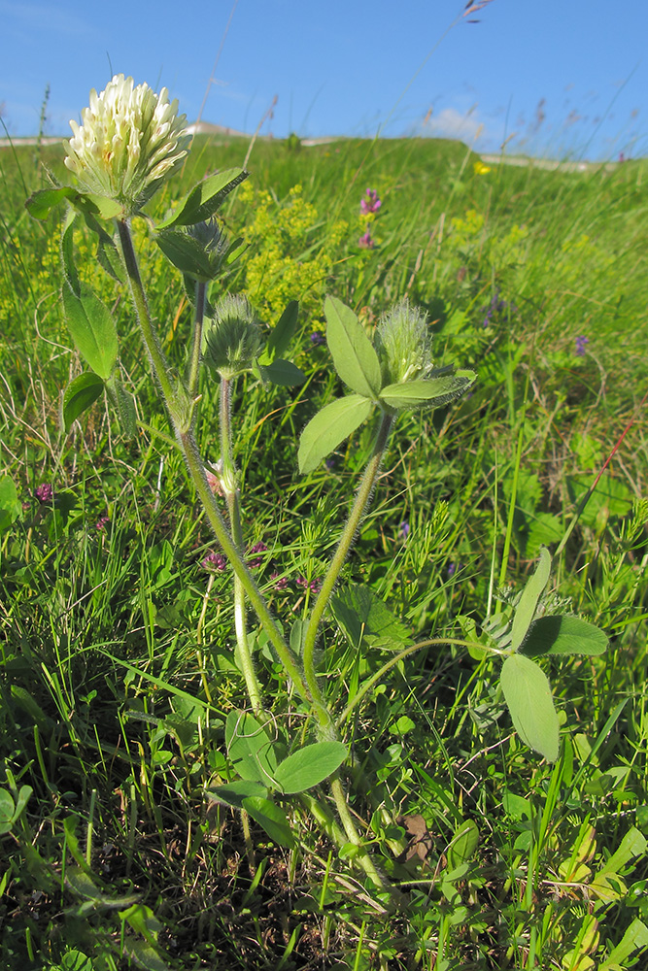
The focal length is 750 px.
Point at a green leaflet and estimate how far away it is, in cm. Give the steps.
Position in the image: (530, 705)
Endpoints: (513, 654), (551, 761)
Size in the image = √((551 - 513)² + (761 - 654)²) = 114 px
True size ≈ 3.1 cm
Distance from the camera = focal length · true size / size in the image = 750 · 3.1 / 114 = 20.4 cm
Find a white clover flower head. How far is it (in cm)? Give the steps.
Position in the image: (127, 143)
Endpoints: (102, 194), (152, 90)
Size in the image = √((152 - 102)² + (194 - 90)²) = 115 px
True size ≈ 3.0 cm
Distance from the camera = focal length · true size / size in the image = 750 · 3.0 / 115 = 19.6 cm
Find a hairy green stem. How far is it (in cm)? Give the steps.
Position in the image: (199, 469)
Endpoints: (118, 220), (320, 718)
Size in the image = √((320 - 118)² + (718 - 220)²) = 537 px
True size ≈ 15.5 cm
Distance from the camera = focal length · true size / size in the image = 750 · 15.5 / 537 = 21.6 cm
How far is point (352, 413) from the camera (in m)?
0.203
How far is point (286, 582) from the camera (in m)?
0.310
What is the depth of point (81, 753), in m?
0.249
